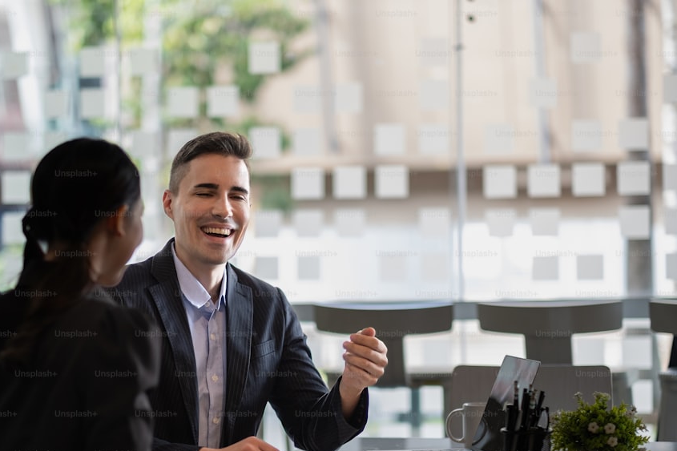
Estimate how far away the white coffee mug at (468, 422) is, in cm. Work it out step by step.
Opposite edges: (465, 402), (465, 447)
Actual span ≈ 9.3 cm
Span in the image = 447 - 402 = 45 px
Focal length ≈ 1710 px
Depth = focal length · actual span / span in the image = 1710 · 9.3 / 45 = 353.4 cm
